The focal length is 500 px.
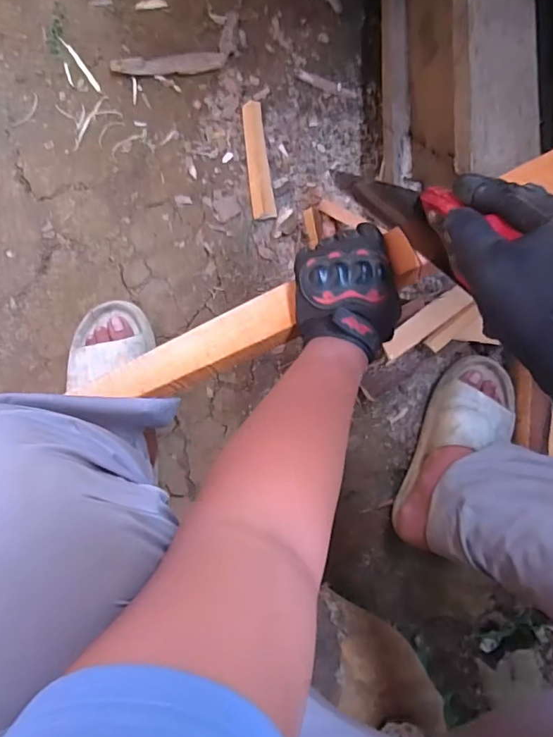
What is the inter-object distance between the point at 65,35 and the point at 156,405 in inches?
24.28

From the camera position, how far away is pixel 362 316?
1.564 feet

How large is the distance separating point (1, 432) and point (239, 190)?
617mm

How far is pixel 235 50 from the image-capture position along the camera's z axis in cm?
76.0

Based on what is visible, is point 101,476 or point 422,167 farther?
point 422,167

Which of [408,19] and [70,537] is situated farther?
[408,19]

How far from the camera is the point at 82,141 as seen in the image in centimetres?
75.2

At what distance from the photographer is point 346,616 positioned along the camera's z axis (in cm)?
63.4

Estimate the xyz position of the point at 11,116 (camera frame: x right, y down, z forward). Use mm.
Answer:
(-402, -382, 749)

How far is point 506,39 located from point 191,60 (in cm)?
43.8

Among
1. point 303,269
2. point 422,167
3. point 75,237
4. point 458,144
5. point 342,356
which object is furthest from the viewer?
point 75,237

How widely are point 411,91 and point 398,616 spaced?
2.525 feet

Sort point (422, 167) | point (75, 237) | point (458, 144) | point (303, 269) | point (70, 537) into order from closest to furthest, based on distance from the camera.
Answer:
point (70, 537)
point (303, 269)
point (458, 144)
point (422, 167)
point (75, 237)

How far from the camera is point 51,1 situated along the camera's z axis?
73.9 centimetres

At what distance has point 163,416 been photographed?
0.54 meters

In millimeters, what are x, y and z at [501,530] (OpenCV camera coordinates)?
(256, 184, 575)

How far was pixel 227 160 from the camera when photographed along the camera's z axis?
2.510 feet

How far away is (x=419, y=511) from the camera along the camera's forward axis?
681 millimetres

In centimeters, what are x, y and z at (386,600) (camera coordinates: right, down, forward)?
(16.4, 34.7, 75.4)

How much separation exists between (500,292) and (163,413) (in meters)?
0.36

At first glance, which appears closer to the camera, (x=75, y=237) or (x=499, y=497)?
(x=499, y=497)

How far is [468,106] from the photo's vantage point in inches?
22.33

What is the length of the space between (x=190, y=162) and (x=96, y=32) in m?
0.24
